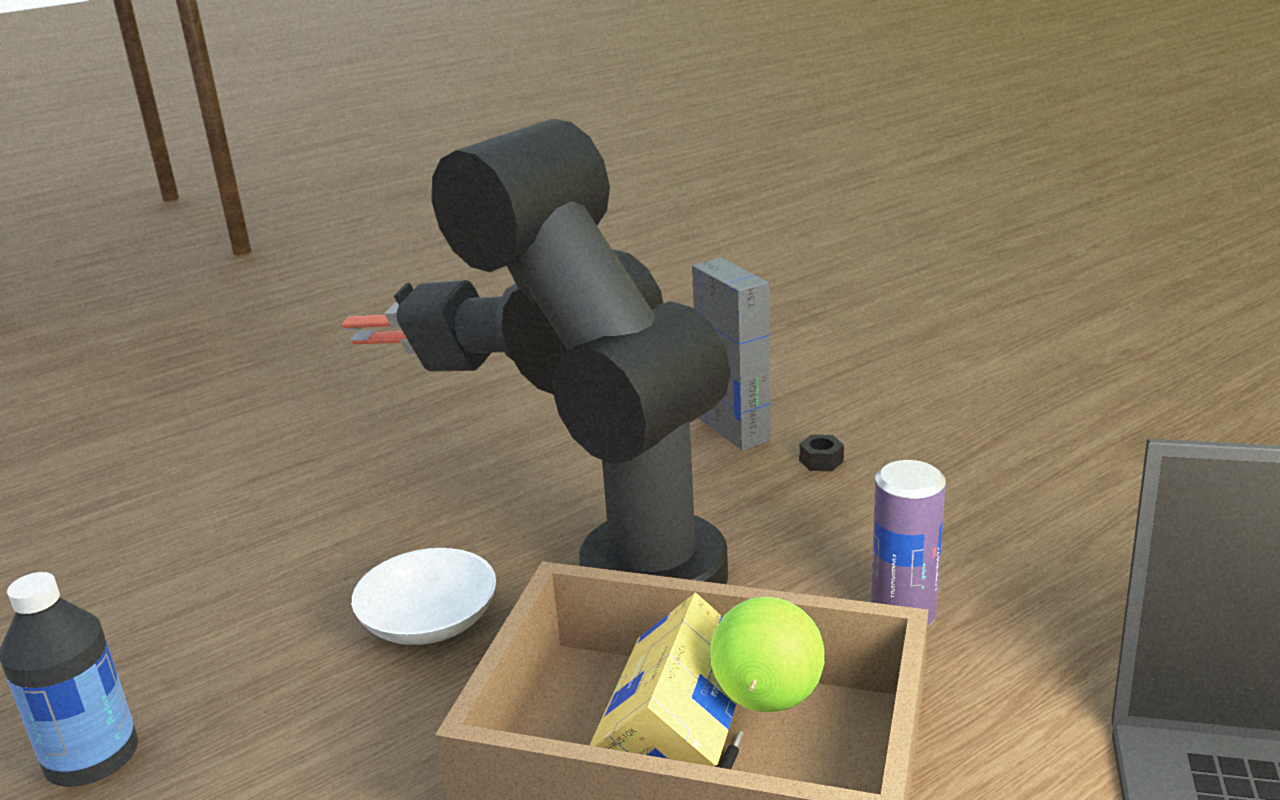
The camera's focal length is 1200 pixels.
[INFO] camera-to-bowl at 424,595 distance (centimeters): 104.5
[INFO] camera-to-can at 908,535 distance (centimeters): 92.3
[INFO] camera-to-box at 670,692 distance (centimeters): 79.4
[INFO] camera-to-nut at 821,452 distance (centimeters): 119.1
